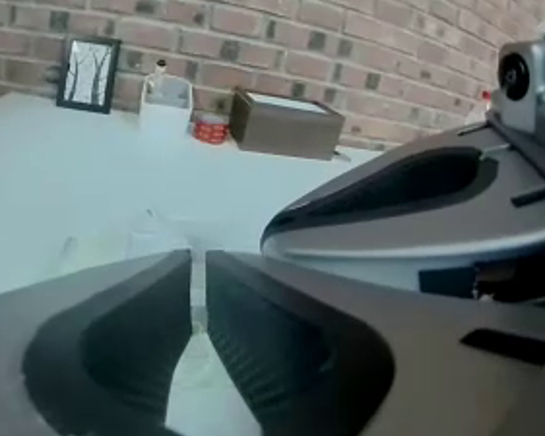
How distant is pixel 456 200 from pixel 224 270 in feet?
0.255

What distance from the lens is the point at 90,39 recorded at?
1.333 ft

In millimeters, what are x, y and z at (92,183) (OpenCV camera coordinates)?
(-213, -30, 310)

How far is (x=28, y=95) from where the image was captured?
1.399 feet

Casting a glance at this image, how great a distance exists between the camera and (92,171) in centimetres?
32.8

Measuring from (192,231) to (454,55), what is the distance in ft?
2.844

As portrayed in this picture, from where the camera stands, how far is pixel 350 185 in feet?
0.453

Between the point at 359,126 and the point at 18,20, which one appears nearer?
the point at 18,20

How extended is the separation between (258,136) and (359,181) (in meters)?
0.409

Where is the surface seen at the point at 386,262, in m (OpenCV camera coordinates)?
(0.033, 0.014, 0.090)

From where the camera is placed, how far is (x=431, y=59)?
70.2cm

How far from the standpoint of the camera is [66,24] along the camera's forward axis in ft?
1.244

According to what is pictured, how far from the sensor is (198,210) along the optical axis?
0.346 metres

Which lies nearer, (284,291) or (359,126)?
(284,291)

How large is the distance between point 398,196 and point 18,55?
2.214 ft

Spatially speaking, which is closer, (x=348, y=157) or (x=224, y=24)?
(x=224, y=24)

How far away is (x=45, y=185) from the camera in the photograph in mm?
273
